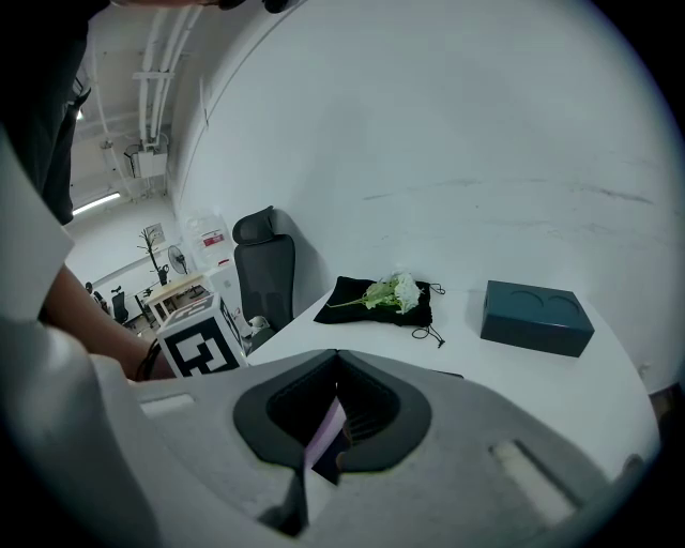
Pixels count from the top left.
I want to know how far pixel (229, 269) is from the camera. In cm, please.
Maybe 121.9cm.
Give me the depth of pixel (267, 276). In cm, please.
Roughly 78.5cm.
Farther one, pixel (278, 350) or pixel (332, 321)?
Pixel (332, 321) is the more distant one.
